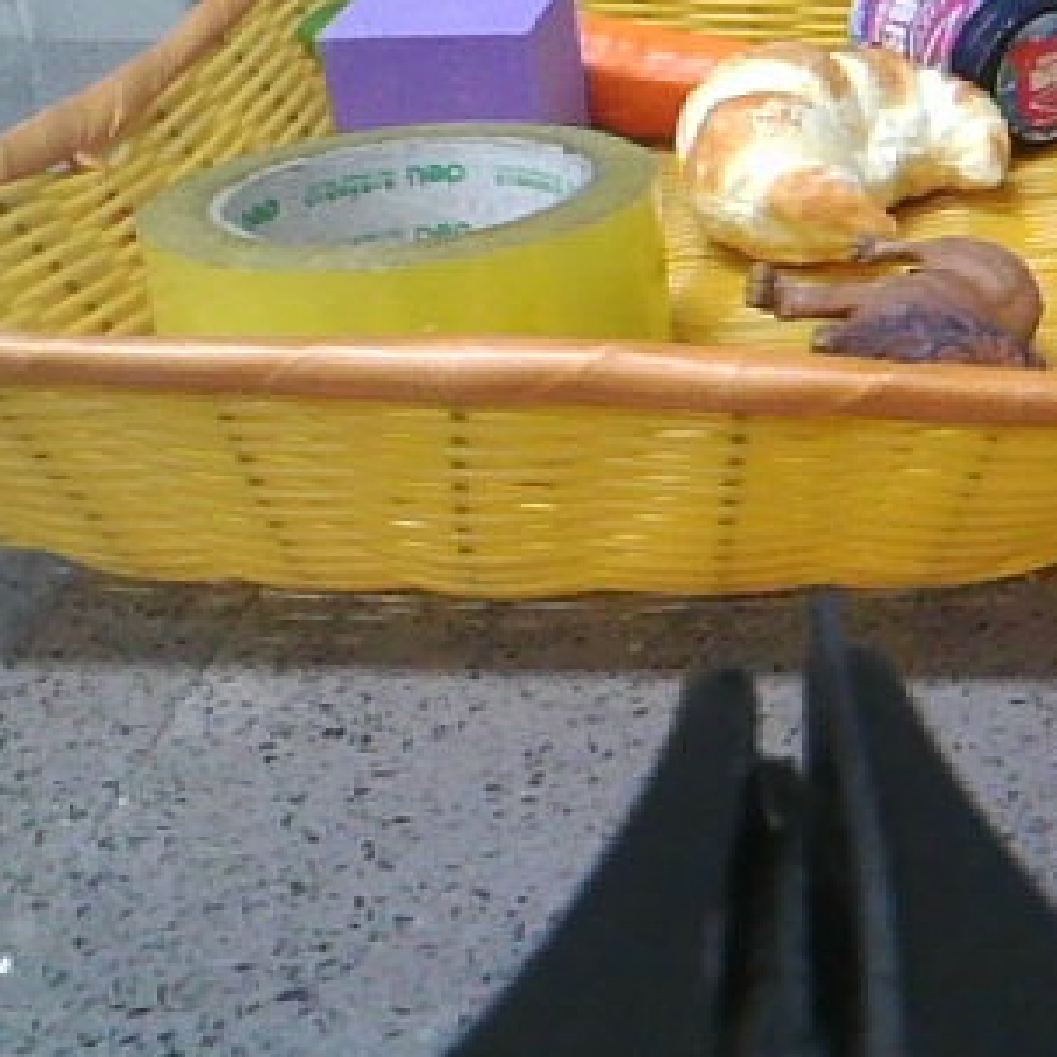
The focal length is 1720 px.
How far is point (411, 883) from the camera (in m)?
0.251
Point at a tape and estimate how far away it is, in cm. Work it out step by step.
Pixel: (568, 229)
Opposite edges: (138, 227), (659, 231)
Apparent size = √((659 - 138)² + (231 - 227)²) = 521 px
Actual size ≈ 10.6 cm
Distance from the camera = focal length × actual size / apparent size = 1720 × 10.6 / 521 = 35.0 cm
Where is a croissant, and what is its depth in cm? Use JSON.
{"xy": [799, 141], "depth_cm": 45.2}
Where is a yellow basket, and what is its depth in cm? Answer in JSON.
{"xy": [600, 484], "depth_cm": 28.9}
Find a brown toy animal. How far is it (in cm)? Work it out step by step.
Pixel: (971, 306)
Opposite edges: (747, 288), (1040, 305)
Apparent size = √((1040 - 747)² + (305 - 288)²) = 293 px
Actual size ≈ 6.6 cm
Distance from the camera = focal length × actual size / apparent size = 1720 × 6.6 / 293 = 38.7 cm
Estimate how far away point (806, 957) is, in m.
0.097
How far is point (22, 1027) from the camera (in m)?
0.228
